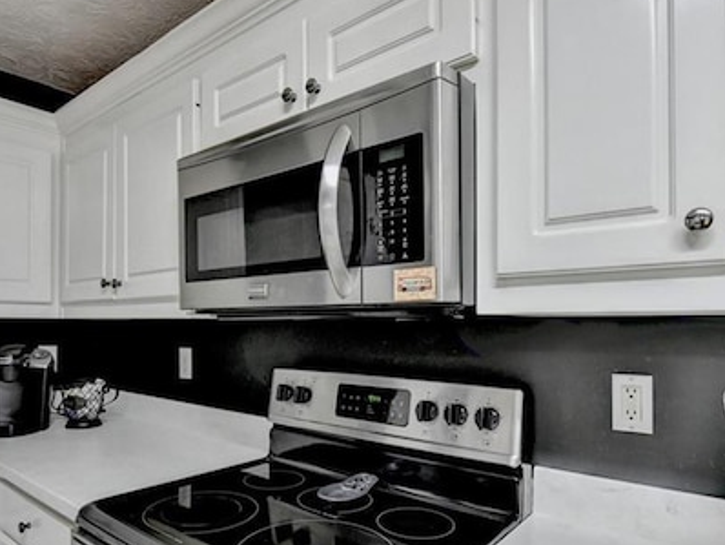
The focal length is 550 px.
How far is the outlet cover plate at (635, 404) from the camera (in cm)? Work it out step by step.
Edge pixels: (632, 373), (632, 433)
Physical size ≈ 11.4 cm
Size in the image = 433 - 373 = 60 px
Depth = focal length · physical size / size in the image = 550 · 11.4 / 60 = 104.5 cm
